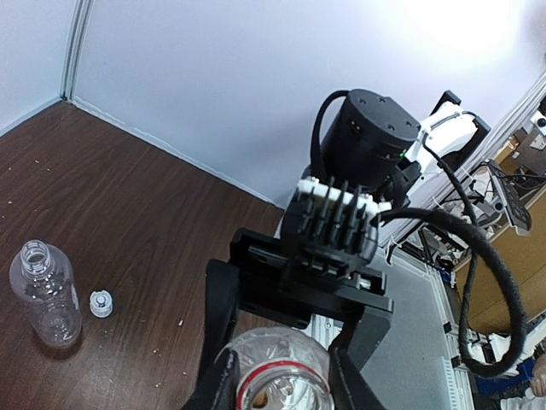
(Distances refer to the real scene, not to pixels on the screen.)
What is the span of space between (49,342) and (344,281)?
35.9cm

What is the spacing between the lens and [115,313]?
1.113 ft

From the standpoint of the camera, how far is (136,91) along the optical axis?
1.965ft

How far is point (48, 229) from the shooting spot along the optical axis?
13.88 inches

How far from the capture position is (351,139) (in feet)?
0.572

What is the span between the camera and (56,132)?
0.479 metres

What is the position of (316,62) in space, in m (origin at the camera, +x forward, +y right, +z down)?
(0.531, 0.075, -0.307)

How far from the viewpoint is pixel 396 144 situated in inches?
6.49

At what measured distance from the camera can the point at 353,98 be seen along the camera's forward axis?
174 millimetres

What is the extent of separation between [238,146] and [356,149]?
0.530 m

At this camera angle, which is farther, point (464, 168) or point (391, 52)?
point (464, 168)

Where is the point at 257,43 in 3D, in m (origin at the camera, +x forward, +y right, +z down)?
(0.519, -0.048, -0.346)

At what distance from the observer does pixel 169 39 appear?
52.0 centimetres

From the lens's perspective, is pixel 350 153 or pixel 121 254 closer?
pixel 350 153

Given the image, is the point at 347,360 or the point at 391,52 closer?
the point at 347,360

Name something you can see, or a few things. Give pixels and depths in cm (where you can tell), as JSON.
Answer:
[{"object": "clear bottle", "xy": [44, 295]}, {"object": "white cap", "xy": [101, 302], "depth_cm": 31.8}]

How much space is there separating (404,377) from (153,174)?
2.246ft

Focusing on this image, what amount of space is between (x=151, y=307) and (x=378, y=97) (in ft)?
1.274
